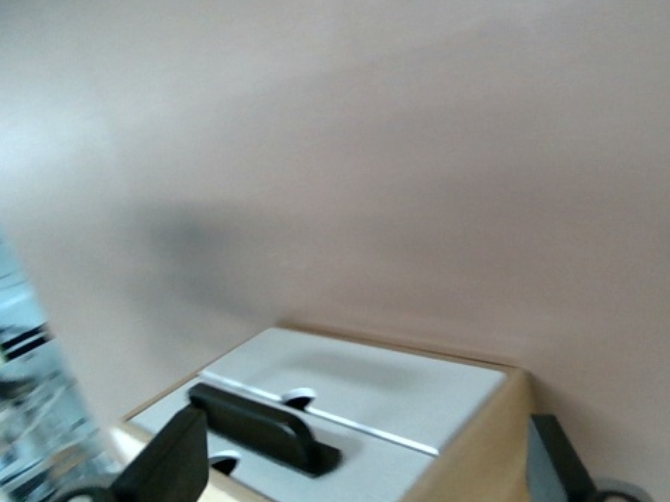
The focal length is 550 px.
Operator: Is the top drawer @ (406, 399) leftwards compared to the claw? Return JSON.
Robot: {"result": false}
